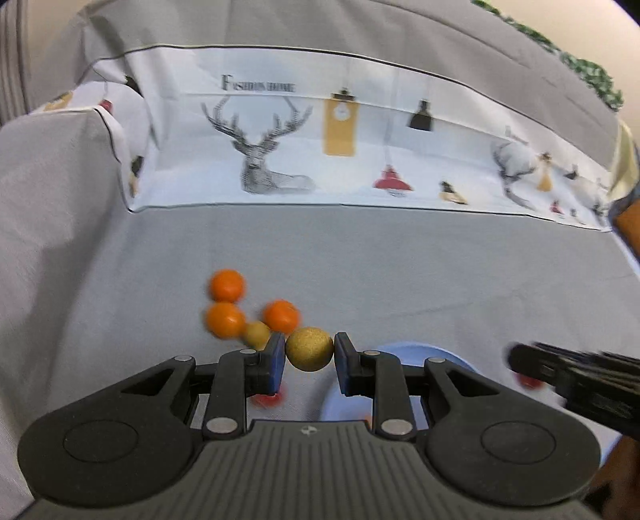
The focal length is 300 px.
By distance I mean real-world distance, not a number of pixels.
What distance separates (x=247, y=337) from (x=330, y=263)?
158 mm

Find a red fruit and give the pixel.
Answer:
(268,400)

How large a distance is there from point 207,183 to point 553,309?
2.104 feet

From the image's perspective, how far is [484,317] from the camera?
36.4cm

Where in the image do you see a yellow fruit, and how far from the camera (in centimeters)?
[310,349], 13.2 centimeters

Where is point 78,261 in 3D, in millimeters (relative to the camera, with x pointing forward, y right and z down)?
(243, -246, -5)

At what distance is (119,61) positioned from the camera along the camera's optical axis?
0.342 metres

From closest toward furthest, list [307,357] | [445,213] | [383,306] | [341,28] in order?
1. [307,357]
2. [383,306]
3. [341,28]
4. [445,213]

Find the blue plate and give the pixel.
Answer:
(404,352)

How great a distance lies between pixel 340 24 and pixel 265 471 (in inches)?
23.31

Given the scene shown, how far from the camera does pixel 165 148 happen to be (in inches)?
17.49

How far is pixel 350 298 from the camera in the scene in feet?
1.174

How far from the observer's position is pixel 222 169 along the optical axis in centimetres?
48.3

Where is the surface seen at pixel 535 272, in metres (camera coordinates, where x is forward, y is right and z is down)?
(0.454, 0.428, 0.012)

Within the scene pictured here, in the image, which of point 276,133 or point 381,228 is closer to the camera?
point 381,228

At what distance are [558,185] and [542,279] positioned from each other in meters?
0.469

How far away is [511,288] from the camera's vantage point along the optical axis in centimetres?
41.4

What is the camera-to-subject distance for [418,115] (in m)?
0.517

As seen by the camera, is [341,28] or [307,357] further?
[341,28]

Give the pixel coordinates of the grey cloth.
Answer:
[360,260]

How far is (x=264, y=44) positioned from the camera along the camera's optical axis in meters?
0.404
